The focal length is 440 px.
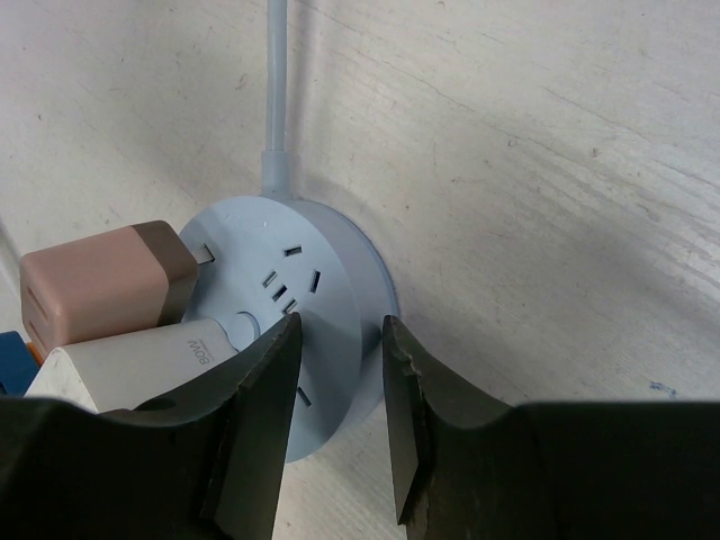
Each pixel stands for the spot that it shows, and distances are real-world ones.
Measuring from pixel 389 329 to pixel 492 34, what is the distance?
102mm

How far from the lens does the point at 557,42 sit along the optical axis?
0.134m

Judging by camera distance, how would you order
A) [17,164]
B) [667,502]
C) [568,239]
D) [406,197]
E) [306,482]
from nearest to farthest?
[667,502] → [568,239] → [406,197] → [306,482] → [17,164]

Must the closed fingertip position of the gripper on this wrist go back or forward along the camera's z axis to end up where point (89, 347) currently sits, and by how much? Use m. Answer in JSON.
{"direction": "back", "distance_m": 0.024}

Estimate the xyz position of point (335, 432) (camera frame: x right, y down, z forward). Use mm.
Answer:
(-8, 53, 150)

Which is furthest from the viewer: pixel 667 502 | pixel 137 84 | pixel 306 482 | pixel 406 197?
pixel 137 84

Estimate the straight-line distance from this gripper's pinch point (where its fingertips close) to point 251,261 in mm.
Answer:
41

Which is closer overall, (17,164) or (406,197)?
(406,197)

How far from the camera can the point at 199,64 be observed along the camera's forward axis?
206 millimetres

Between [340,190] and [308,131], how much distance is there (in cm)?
2.9

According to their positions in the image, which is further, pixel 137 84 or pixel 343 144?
pixel 137 84

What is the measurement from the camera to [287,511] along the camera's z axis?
19.6 centimetres

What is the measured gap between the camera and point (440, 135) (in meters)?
0.153

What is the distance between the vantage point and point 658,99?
0.123m

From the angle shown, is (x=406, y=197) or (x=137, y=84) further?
(x=137, y=84)

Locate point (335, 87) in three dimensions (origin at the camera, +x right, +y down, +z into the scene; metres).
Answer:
(-0.010, -0.074, 0.172)

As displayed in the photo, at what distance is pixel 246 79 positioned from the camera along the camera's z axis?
19.3 cm

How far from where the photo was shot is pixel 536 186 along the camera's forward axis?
13.9cm

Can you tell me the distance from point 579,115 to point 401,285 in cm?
7.9

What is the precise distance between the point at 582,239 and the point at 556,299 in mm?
20

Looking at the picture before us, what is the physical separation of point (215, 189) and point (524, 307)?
0.145 metres

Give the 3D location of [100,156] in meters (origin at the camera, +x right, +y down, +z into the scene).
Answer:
(-0.146, -0.068, 0.246)

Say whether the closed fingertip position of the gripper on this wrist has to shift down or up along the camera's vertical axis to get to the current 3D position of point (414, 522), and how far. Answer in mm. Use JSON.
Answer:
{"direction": "down", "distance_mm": 26}

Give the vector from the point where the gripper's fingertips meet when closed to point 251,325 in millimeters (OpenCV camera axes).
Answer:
(-33, 1, 9)

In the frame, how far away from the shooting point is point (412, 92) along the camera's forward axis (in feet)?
0.515

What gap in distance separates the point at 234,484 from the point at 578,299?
0.112m

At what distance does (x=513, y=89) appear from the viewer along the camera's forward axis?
0.462 feet
